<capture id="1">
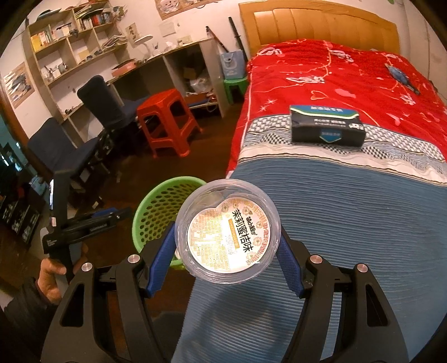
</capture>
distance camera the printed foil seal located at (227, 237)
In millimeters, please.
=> 100 millimeters
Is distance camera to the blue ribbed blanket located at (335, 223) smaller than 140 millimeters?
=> No
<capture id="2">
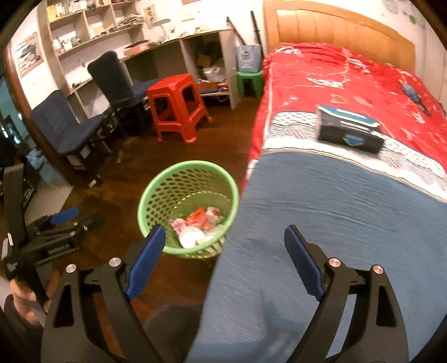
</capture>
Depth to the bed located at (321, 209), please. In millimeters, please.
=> 227 millimeters
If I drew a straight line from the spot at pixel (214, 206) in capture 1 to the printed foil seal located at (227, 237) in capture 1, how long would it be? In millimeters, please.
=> 23 millimeters
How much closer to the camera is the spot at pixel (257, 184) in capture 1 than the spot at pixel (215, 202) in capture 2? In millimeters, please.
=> 310 millimeters
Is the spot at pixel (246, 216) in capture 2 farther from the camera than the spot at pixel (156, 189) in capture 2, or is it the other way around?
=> The spot at pixel (156, 189) in capture 2
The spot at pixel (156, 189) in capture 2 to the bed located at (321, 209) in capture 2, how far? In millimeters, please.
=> 433 millimeters
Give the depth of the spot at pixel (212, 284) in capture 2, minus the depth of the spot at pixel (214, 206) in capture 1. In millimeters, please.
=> 111 millimeters
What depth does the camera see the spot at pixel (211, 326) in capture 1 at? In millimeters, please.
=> 160 millimeters
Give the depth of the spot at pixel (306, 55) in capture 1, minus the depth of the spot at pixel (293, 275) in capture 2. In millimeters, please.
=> 697 millimeters
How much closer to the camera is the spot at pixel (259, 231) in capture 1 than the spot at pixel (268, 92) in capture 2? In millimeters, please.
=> 517 millimeters
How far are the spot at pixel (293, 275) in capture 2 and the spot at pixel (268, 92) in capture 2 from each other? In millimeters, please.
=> 651 millimeters
